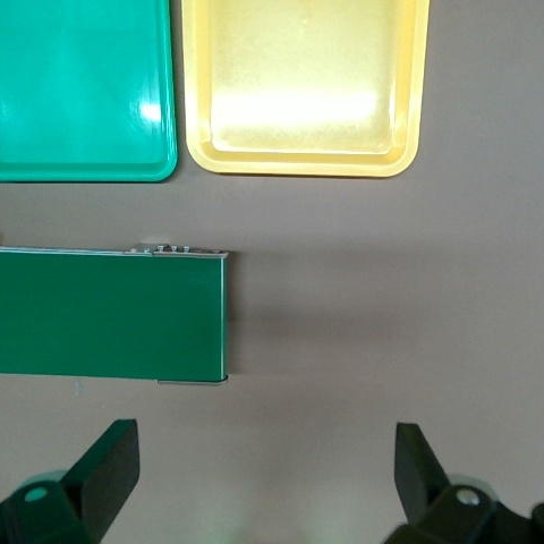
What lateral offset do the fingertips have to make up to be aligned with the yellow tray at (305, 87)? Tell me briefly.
Laterally, the yellow tray at (305, 87) lies away from the gripper tips by 2.1 centimetres right.
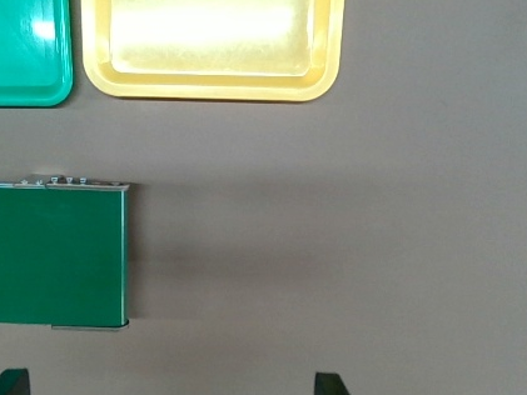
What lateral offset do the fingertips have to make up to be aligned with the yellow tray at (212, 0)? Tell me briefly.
Laterally, the yellow tray at (212, 0) lies away from the gripper tips by 1.8 centimetres right.
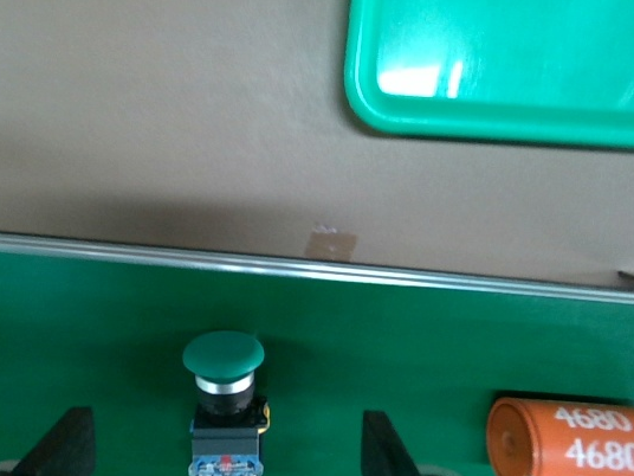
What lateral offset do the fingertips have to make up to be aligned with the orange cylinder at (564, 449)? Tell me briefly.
Laterally, the orange cylinder at (564, 449) lies away from the gripper tips by 15.1 centimetres right.
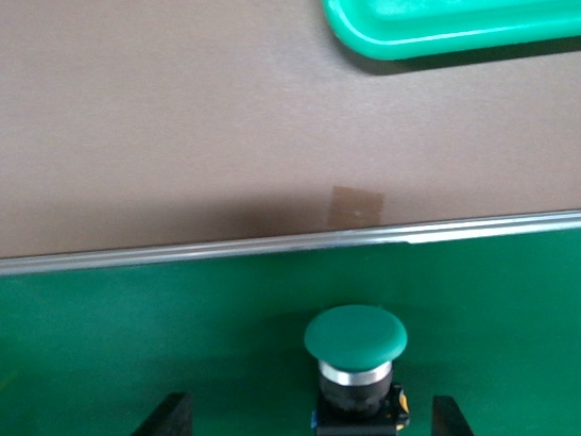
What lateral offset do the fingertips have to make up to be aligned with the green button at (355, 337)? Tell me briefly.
Laterally, the green button at (355, 337) lies away from the gripper tips by 1.6 centimetres right.
